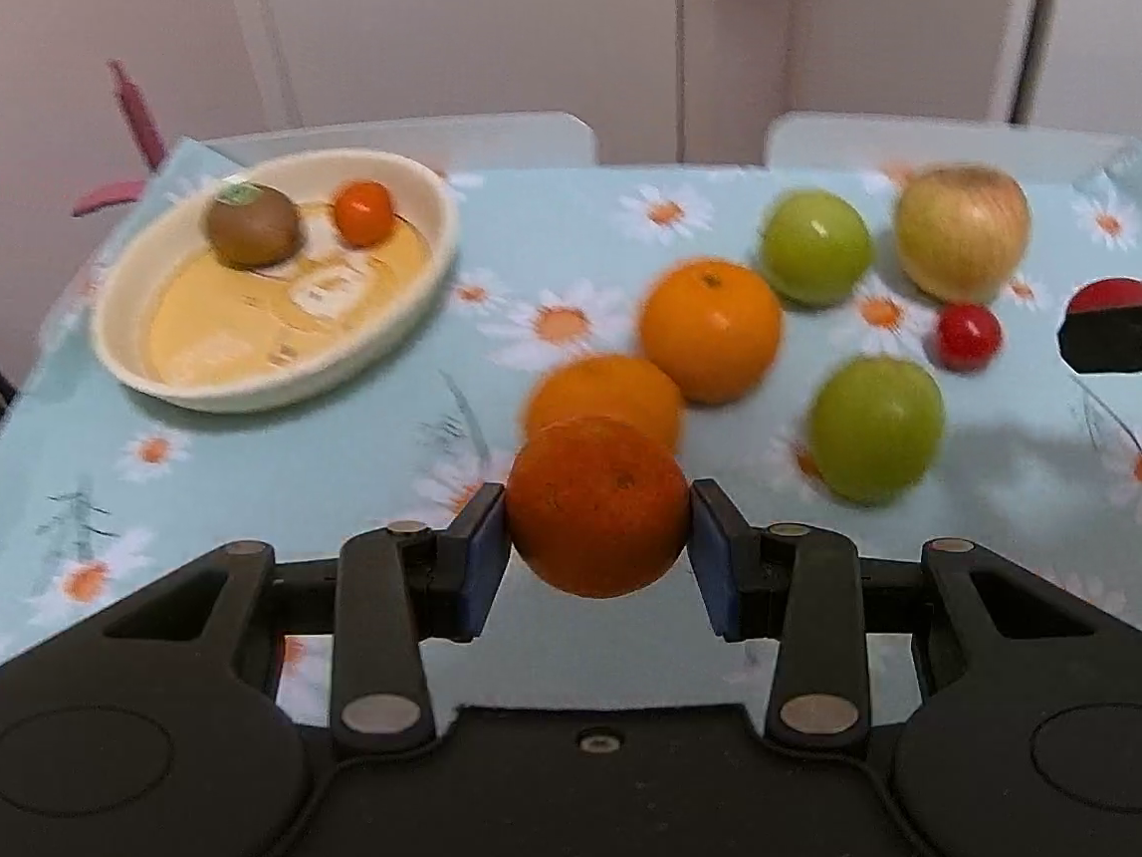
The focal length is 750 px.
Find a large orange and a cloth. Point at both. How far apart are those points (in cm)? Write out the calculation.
Large orange: pixel (629, 390), depth ≈ 26.1 cm
Cloth: pixel (76, 511), depth ≈ 27.3 cm
Gap in the image plane ≈ 25.9 cm
Depth gap = 27.3 − 26.1 = 1.2 cm
Distance = √(gap in the image plane² + depth gap²) = √(25.9² + 1.2²) = 25.9 cm
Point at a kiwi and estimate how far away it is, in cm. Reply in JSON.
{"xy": [253, 223], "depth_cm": 36.9}
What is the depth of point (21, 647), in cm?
22.0
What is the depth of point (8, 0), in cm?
63.3
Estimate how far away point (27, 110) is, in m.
0.709
